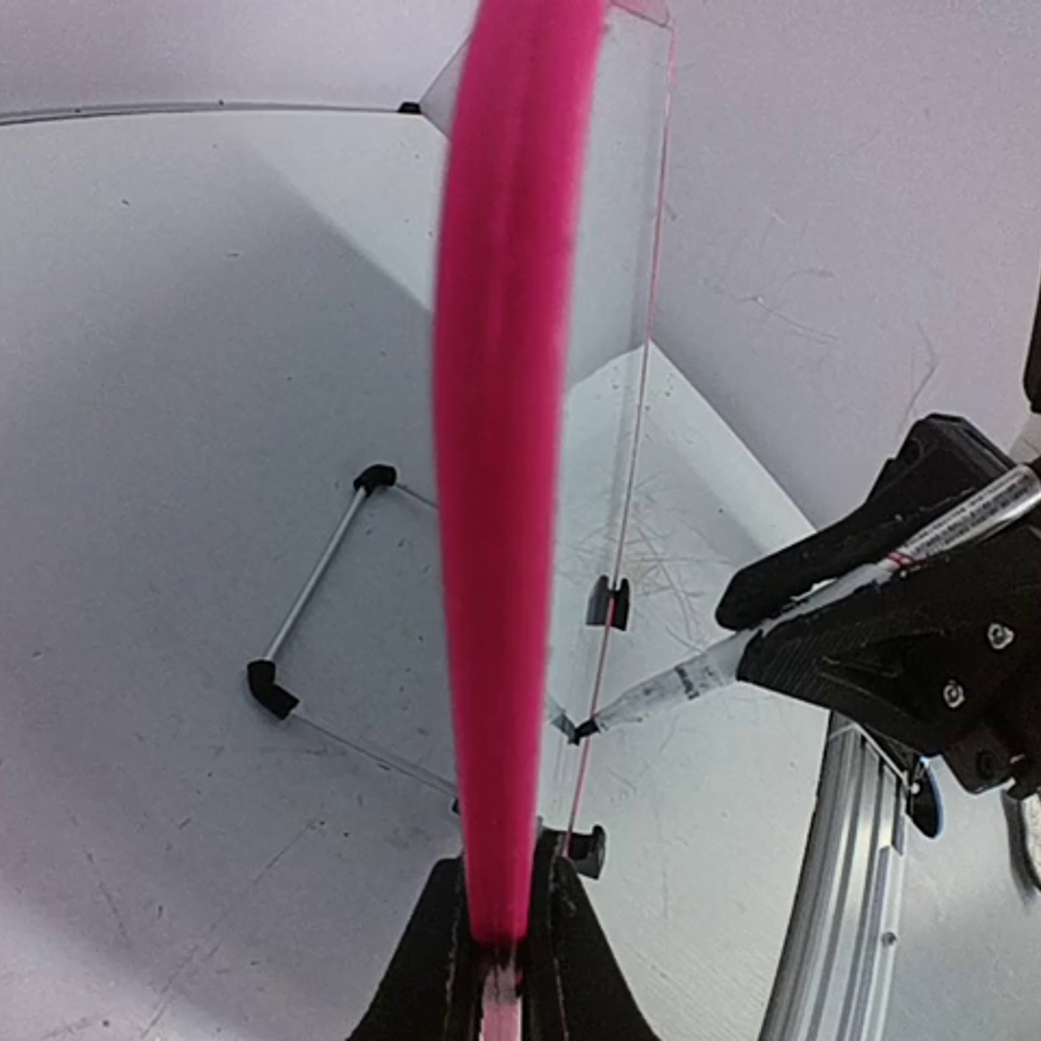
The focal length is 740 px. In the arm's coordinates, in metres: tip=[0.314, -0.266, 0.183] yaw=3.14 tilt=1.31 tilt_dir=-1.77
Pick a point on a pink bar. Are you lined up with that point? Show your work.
Pink bar: at (534, 48)
Going straight down, the gripper lands at: (194, 980)
Gap right in the image ≈ -0.054 m, ignoring height (the point only appears right of the landing spot because of the viewpoint)
Gap up in the image ≈ 0.014 m
Image right, in the arm's axes = (cos(yaw), sin(yaw)) = (cos(3.14), sin(3.14)) = (-1.000, 0.002)
Image up, in the arm's axes = (-sin(yaw), cos(yaw)) = (-0.002, -1.000)
Move = gap right * image right + gap up * image up = -0.054 * (-1.000, 0.002) + 0.014 * (-0.002, -1.000) = (0.054, -0.014) m
New position = tip + move = (0.314, -0.266) + (0.054, -0.014) = (0.368, -0.280) m
Distance to move = sqrt(0.054^2 + (-0.014)^2) = 0.056 m
Lined up (within 0.02 m)? 0.056 >= 0.02, so no
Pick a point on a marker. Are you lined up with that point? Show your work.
Marker: at (1026, 486)
Going straight down, the gripper lands at: (194, 980)
Gap right in the image ≈ 0.098 m
Gap up in the image ≈ 0.076 m
Image right, in the arm's axes = (cos(yaw), sin(yaw)) = (cos(3.14), sin(3.14)) = (-1.000, 0.002)
Image up, in the arm's axes = (-sin(yaw), cos(yaw)) = (-0.002, -1.000)
Move = gap right * image right + gap up * image up = 0.098 * (-1.000, 0.002) + 0.076 * (-0.002, -1.000) = (-0.098, -0.076) m
New position = tip + move = (0.314, -0.266) + (-0.098, -0.076) = (0.216, -0.342) m
Distance to move = sqrt((-0.098)^2 + (-0.076)^2) = 0.124 m
Lined up (within 0.02 m)? 0.124 >= 0.02, so no
